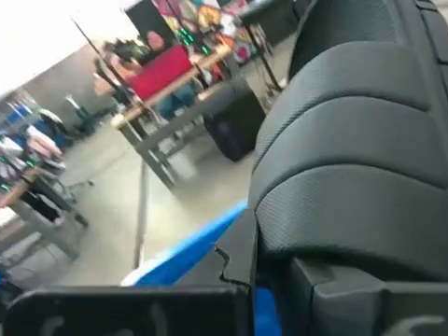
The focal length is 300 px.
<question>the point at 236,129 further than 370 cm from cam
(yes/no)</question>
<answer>no</answer>
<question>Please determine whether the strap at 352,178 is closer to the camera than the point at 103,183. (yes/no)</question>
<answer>yes</answer>
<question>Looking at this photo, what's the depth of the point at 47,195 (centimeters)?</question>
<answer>337.2 cm</answer>
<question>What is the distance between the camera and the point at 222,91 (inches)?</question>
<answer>114.4 in</answer>
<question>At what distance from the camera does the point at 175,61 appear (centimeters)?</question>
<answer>262.0 cm</answer>
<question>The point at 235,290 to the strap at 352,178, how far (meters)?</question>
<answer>0.053 m</answer>
